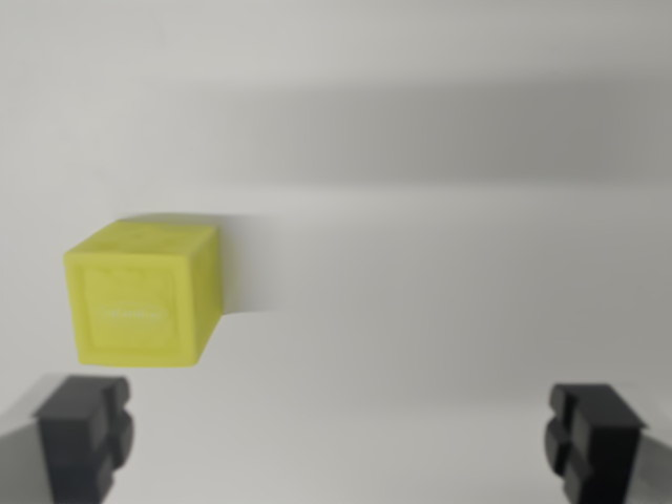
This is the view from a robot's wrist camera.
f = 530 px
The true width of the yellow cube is 3 inches.
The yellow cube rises 2 inches from the table.
